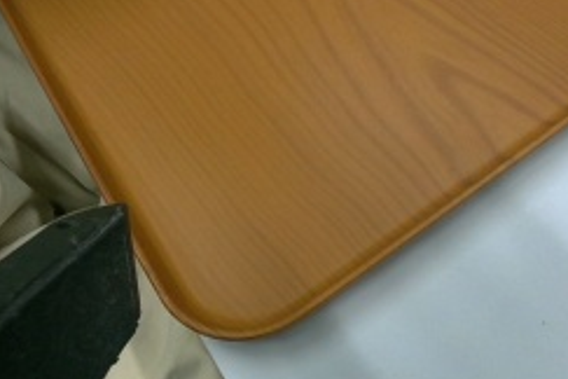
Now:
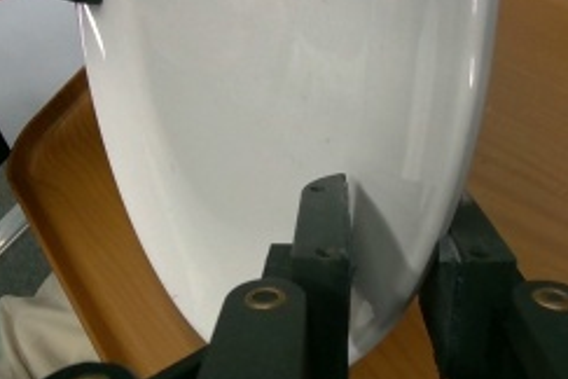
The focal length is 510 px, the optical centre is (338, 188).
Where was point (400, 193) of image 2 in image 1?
out of view
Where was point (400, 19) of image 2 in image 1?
out of view
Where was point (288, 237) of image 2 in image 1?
out of view
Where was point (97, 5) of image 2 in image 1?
out of view
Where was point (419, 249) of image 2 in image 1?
out of view
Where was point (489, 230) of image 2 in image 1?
on the gripper
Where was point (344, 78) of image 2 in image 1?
out of view
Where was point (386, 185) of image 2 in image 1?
out of view
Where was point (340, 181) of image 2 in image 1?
out of view
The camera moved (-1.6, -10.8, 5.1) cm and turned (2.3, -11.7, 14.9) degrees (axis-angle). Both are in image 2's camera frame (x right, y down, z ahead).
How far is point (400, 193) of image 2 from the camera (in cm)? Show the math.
Match in image 1: out of view, so can't triangulate
Depth by eye ~ 8.8 cm
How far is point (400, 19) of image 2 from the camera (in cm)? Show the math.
Match in image 1: out of view, so can't triangulate
Depth by eye ~ 8.7 cm
